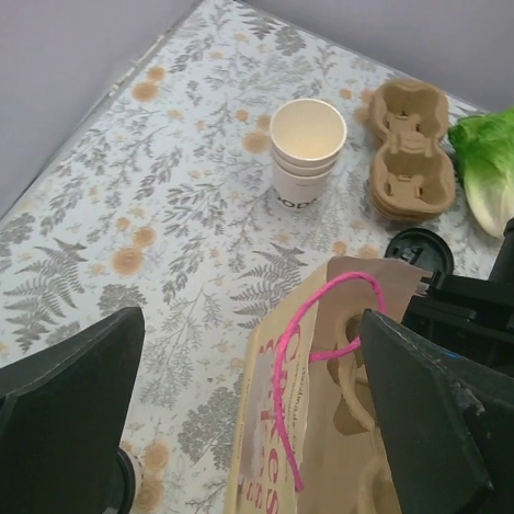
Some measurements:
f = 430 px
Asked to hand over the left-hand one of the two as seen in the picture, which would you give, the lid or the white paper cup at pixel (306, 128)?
The white paper cup.
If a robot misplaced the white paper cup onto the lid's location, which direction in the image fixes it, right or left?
Left.
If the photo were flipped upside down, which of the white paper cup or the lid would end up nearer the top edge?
The lid.
